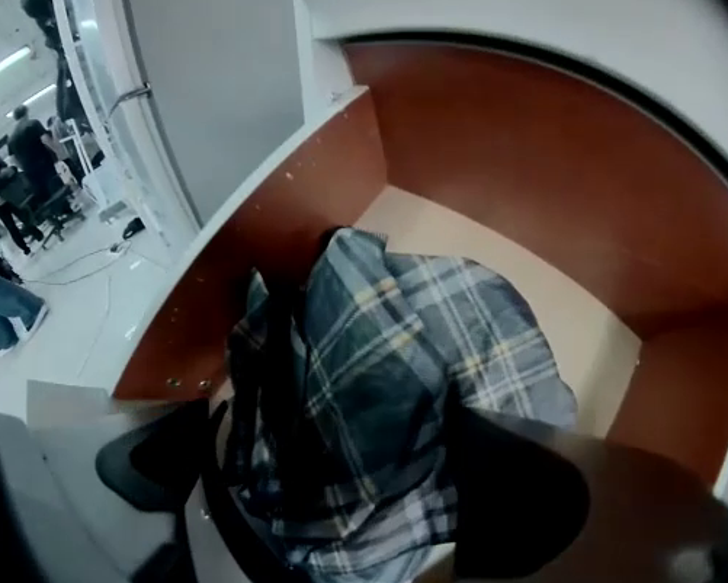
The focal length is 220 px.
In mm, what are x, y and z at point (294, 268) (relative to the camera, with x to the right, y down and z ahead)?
(-53, -18, 163)

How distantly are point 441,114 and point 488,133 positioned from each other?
33 mm

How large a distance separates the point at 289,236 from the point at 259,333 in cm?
7.2

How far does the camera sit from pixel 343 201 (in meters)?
0.173

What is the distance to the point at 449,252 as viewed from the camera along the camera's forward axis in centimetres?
17.8

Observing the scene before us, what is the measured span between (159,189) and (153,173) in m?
0.039

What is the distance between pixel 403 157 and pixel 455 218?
0.228ft

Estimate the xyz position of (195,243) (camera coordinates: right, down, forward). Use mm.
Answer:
(-93, -28, 100)

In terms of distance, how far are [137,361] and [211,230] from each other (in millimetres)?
94

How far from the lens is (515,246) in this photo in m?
0.174

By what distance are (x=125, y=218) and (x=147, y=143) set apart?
1369 mm

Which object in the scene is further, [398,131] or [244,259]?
[398,131]

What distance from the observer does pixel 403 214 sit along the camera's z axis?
19.8 cm

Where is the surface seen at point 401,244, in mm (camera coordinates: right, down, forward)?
(32, -39, 185)

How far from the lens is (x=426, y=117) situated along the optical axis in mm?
131

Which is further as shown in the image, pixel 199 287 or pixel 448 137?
pixel 448 137

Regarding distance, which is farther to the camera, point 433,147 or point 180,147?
point 180,147

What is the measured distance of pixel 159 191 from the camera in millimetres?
305

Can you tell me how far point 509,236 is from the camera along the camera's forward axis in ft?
0.575

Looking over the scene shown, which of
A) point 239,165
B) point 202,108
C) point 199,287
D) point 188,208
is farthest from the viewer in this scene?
point 239,165

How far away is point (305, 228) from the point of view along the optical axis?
6.08 inches

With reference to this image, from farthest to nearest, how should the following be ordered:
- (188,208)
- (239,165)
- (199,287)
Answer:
(239,165) > (188,208) > (199,287)

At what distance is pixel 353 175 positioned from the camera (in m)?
0.167
